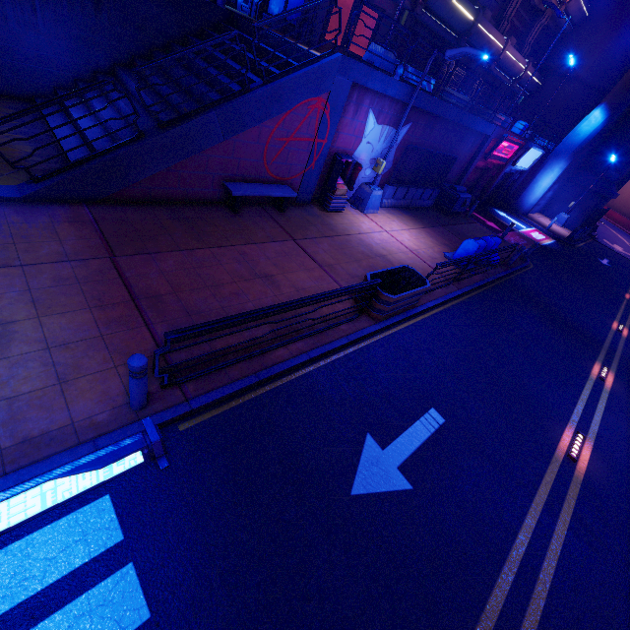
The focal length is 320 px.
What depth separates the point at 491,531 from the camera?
210 inches

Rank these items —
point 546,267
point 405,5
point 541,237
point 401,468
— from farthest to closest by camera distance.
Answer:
point 541,237 > point 546,267 > point 405,5 > point 401,468

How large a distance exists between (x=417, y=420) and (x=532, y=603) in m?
3.02

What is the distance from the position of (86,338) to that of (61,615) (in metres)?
3.51

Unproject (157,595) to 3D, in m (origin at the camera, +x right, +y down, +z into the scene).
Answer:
(-1.73, 3.07, 3.46)

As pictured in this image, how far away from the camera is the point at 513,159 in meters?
22.8

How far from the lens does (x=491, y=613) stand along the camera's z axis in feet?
14.6

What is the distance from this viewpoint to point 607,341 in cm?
1333

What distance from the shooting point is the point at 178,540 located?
385 cm

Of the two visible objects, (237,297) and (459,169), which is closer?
(237,297)

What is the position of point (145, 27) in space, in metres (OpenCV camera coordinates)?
(-5.90, -10.01, 10.95)

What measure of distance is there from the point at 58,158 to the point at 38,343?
21.2 ft

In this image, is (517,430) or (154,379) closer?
(154,379)

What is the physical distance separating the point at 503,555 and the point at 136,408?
6207 mm

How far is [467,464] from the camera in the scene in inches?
243

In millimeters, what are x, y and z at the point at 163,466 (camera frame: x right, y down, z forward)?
(-2078, 2078, 4332)

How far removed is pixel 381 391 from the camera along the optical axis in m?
6.79

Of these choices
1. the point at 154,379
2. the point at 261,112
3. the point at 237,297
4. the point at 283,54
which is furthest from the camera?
the point at 283,54

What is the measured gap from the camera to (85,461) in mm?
3938

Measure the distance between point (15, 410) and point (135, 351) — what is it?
5.25ft

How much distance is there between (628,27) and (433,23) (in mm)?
19563

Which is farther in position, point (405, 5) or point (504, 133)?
point (504, 133)

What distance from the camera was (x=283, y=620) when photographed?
3.65m
